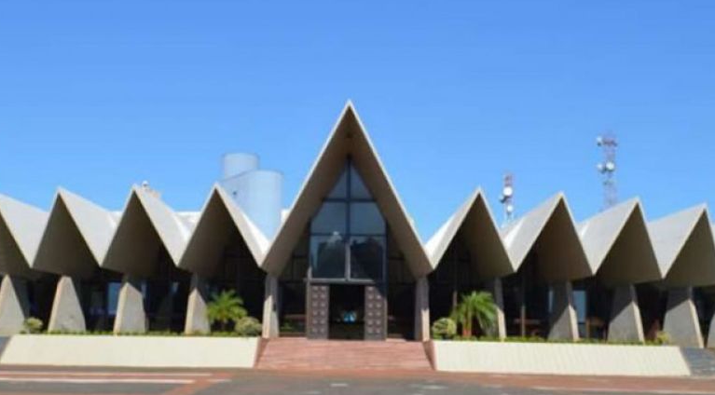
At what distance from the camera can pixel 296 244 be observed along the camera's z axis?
145 feet

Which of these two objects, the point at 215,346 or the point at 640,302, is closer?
the point at 215,346

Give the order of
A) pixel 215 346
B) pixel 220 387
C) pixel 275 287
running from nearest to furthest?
pixel 220 387
pixel 215 346
pixel 275 287

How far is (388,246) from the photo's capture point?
43.7 m

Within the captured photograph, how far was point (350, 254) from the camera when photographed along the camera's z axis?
1688 inches

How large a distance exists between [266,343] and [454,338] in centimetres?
738

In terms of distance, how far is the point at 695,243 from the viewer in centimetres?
4175

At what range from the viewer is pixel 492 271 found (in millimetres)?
42965

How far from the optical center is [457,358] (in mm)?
35097

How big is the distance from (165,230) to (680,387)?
872 inches

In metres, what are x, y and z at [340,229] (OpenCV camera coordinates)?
(-0.72, 1.37, 43.08)

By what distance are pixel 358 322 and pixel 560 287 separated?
895 cm

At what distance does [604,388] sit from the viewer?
2568 cm

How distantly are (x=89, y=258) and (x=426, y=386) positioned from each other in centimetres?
2475

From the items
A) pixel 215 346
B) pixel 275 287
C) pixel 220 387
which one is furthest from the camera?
pixel 275 287

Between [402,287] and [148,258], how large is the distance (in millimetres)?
11362

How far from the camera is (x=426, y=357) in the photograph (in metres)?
36.4

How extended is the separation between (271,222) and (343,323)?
26.2 m

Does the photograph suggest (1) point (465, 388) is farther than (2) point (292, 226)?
No

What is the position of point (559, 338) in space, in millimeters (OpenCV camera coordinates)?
(8585, 5990, 43209)

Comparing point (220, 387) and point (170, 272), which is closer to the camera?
point (220, 387)

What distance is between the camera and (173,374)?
2913 centimetres

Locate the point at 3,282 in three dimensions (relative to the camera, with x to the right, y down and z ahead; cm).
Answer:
(-1554, 374, 4428)
